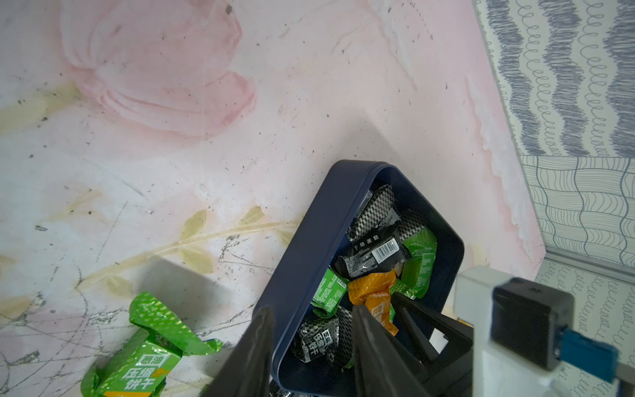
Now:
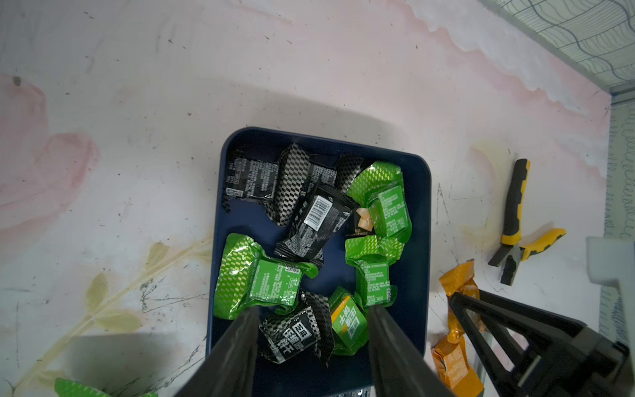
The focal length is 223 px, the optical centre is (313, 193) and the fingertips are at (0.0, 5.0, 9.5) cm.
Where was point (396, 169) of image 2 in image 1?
[434, 239]
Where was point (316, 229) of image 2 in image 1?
[378, 262]
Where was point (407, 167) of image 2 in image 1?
[443, 241]
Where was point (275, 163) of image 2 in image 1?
[371, 192]
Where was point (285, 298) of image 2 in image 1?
[327, 305]
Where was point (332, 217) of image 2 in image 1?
[393, 258]
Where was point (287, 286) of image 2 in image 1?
[333, 295]
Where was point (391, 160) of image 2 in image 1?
[436, 230]
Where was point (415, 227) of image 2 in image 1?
[430, 290]
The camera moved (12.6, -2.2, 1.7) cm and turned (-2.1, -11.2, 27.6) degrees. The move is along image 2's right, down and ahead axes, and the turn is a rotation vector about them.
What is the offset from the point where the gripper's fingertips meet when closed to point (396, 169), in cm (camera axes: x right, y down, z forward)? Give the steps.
Same point in image 1: (434, 239)
Lens distortion: small
Corrected for the turn = (434, 239) rotated by (2.1, 11.2, -27.6) degrees = (503, 156)
Disparity in x = 503 - 396 = 107 px
Pixels from centre = 503 - 313 = 190 px
Depth = (focal length * move right - pixels from centre * move ahead) / disparity = (223 * 12.6 - 190 * 1.7) / 107 = (2809.8 - 323) / 107 = 2486.8 / 107 = 23.2 cm
Right of the camera = (x - centre x) * depth / focal length = (396 - 313) * 23.2 / 223 = 8.6 cm
Down from the camera = (y - centre y) * depth / focal length = (169 - 193) * 23.2 / 223 = -2.5 cm
From the fingertips = (right, down, depth) - fingertips = (8.6, -2.5, 23.2) - (0.0, 5.0, 9.5) = (8.6, -7.5, 13.7) cm
Would the fingertips close on that exact spot? no
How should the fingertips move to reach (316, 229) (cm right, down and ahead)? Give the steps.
Same point in image 1: (378, 262)
Lens distortion: small
Corrected for the turn = (378, 262) rotated by (2.1, 11.2, -27.6) degrees = (452, 208)
Disparity in x = 452 - 316 = 136 px
Pixels from centre = 452 - 313 = 139 px
Depth = (focal length * move right - pixels from centre * move ahead) / disparity = (223 * 12.6 - 139 * 1.7) / 136 = (2809.8 - 236.3) / 136 = 2573.5 / 136 = 18.9 cm
Right of the camera ~ 0.3 cm
Down from the camera ~ 2.8 cm
From the fingertips = (right, down, depth) - fingertips = (0.3, 2.8, 18.9) - (0.0, 5.0, 9.5) = (0.3, -2.2, 9.4) cm
Would the fingertips close on that exact spot? no
